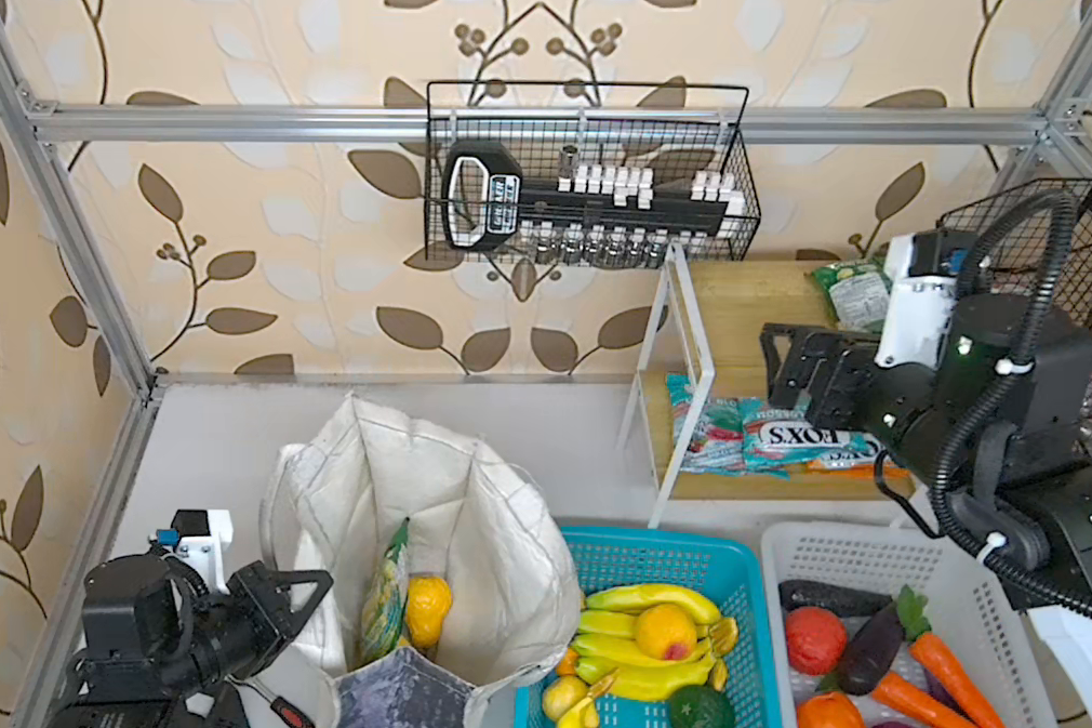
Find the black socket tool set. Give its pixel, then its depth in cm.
(594, 216), 84.8 cm
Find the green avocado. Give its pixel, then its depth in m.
(702, 715), 0.831 m
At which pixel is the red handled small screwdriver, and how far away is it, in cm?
(282, 709), 89.2 cm
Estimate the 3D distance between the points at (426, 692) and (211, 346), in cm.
73.4
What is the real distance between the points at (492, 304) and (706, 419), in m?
0.38
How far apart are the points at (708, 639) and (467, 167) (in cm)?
57.2
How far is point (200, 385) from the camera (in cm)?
123.3
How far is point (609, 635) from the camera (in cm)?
90.4
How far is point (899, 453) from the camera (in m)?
0.52
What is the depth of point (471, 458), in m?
0.82
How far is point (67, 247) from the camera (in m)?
1.05
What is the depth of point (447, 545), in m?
1.01
